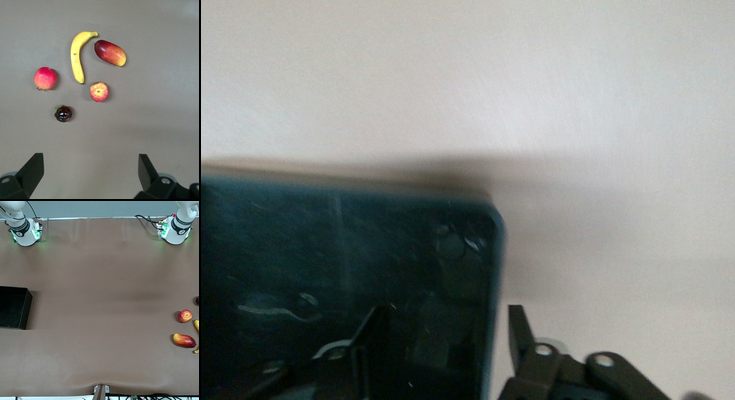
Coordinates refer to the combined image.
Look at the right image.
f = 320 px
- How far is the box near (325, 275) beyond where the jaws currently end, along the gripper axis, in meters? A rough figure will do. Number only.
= 0.09
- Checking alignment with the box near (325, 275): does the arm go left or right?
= left
